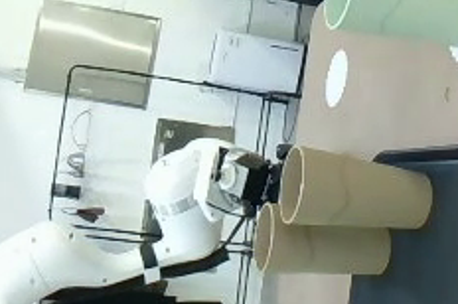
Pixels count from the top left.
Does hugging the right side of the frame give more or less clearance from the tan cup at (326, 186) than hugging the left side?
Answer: less
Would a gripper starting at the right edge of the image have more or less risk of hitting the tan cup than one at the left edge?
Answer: more
